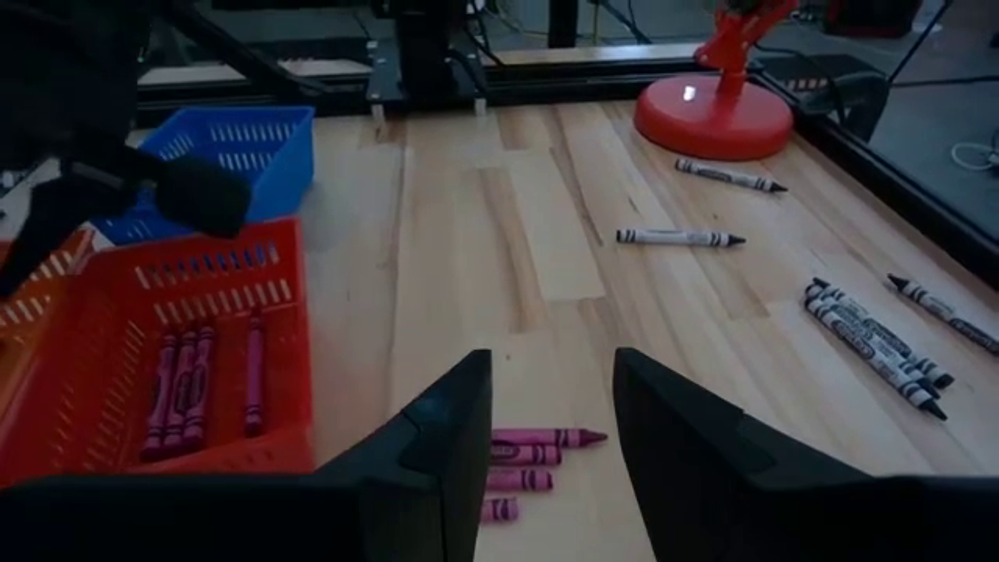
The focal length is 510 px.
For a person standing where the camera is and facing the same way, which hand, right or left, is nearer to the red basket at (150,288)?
Left

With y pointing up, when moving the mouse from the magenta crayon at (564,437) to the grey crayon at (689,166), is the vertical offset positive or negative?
Positive

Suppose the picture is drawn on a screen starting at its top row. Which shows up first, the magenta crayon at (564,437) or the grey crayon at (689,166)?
The grey crayon

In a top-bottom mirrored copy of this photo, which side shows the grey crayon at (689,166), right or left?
Right

